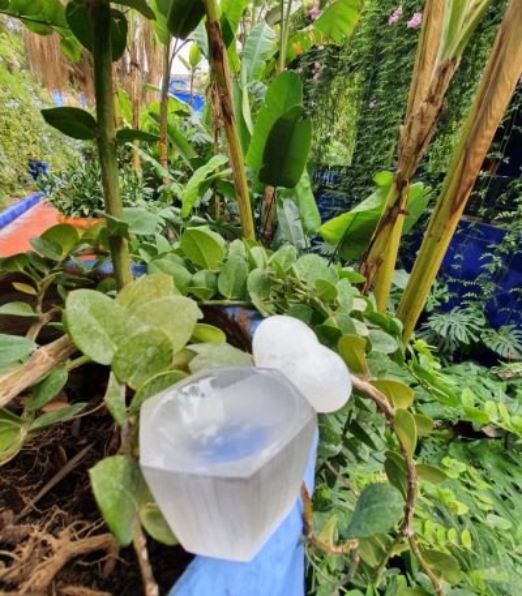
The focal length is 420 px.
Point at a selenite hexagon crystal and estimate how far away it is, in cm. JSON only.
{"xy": [226, 457], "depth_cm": 17.7}
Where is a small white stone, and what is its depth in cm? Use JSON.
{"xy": [303, 361], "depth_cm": 22.2}
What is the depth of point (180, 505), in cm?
17.9
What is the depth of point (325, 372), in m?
0.22
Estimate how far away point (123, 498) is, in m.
0.18
